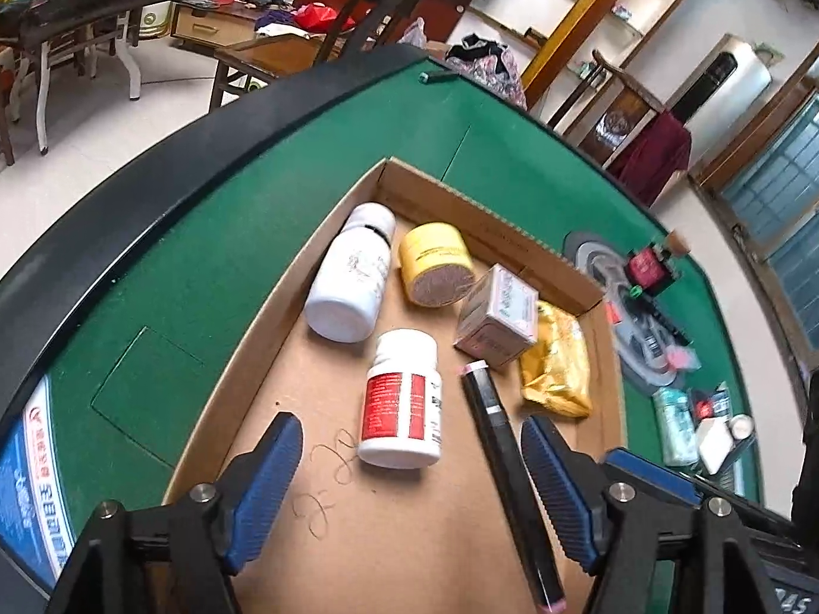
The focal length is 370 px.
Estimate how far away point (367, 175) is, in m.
0.21
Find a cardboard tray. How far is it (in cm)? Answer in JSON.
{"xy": [272, 348], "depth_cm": 15.6}
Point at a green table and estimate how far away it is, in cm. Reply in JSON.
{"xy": [188, 277], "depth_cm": 16.5}
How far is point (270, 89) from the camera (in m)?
0.28
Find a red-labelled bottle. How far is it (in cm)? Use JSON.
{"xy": [401, 408], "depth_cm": 13.7}
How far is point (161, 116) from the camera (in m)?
1.17
